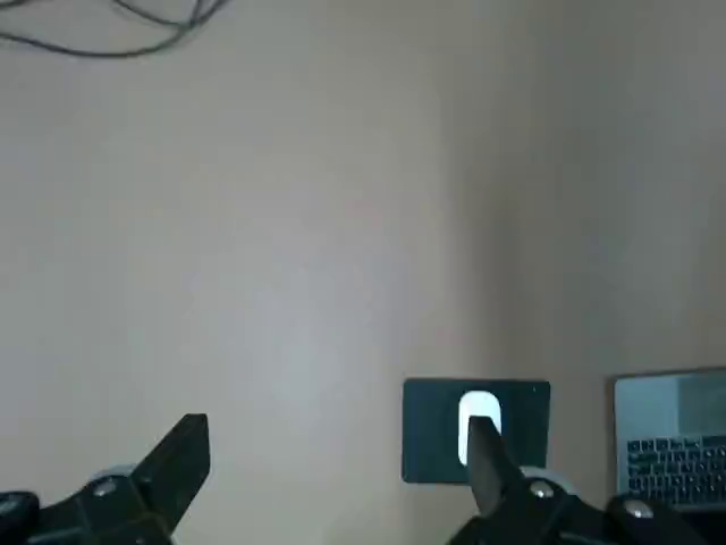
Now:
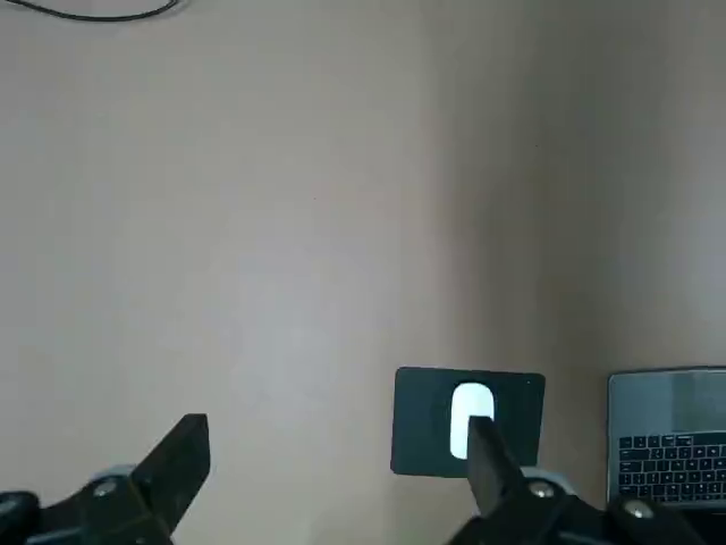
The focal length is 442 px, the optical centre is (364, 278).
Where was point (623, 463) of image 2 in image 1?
[632, 467]
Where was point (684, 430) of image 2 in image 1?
[692, 433]
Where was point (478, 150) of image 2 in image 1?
[475, 164]
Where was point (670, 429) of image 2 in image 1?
[678, 432]
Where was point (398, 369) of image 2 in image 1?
[406, 380]
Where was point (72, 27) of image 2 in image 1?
[84, 64]
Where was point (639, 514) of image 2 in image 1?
on the gripper
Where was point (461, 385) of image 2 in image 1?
[468, 393]
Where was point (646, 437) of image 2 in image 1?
[653, 440]
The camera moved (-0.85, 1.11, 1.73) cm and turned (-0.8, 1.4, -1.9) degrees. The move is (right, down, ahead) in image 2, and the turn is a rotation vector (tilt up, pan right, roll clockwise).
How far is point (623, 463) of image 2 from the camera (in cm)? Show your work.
In image 1: (632, 467)
Lens distortion: small
Without the rotation = (632, 467) rotated by (0.8, -1.4, 1.9) degrees = (610, 466)
Disparity in x = 610 - 623 = -13 px
Pixels from centre = 610 - 364 = 246 px
Depth = (focal length * move right - pixels from centre * move ahead) / disparity = (442 * (-0.85) - 246 * 1.73) / (-13) = (-375.7 - 425.58) / (-13) = -801.28 / (-13) = 61.6 cm
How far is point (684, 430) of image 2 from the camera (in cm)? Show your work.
In image 1: (692, 433)
Lens distortion: small
Without the rotation = (692, 433) rotated by (0.8, -1.4, 1.9) degrees = (669, 434)
Disparity in x = 669 - 684 = -15 px
Pixels from centre = 669 - 364 = 305 px
Depth = (focal length * move right - pixels from centre * move ahead) / disparity = (442 * (-0.85) - 305 * 1.73) / (-15) = (-375.7 - 527.65) / (-15) = -903.35 / (-15) = 60.2 cm
